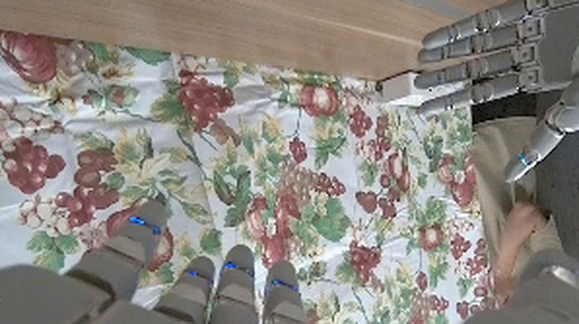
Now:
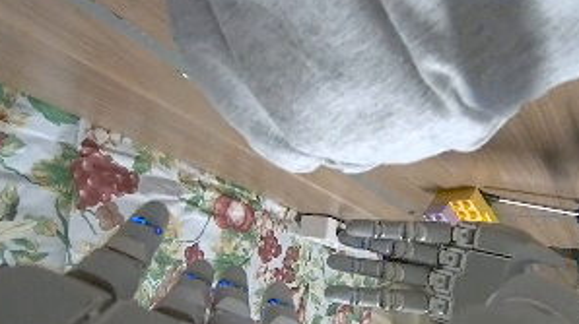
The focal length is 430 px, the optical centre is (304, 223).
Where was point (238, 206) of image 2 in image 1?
[321, 92]
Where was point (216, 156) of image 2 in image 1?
[290, 42]
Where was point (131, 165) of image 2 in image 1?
[222, 82]
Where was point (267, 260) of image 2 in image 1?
[361, 135]
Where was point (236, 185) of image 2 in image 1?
[313, 72]
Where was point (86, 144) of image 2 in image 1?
[183, 74]
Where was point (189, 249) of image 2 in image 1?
[292, 143]
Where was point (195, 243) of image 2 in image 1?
[295, 137]
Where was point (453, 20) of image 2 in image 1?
out of view
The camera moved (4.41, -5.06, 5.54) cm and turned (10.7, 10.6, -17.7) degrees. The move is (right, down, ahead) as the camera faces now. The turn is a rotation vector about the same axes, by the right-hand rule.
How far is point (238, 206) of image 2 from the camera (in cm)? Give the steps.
Same point in image 1: (321, 92)
Lens distortion: small, but non-square pixels can throw off triangulation
Estimated depth: about 76.3 cm
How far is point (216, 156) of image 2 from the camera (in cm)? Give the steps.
Same point in image 1: (290, 42)
Lens distortion: small, but non-square pixels can throw off triangulation
Estimated depth: about 59.1 cm
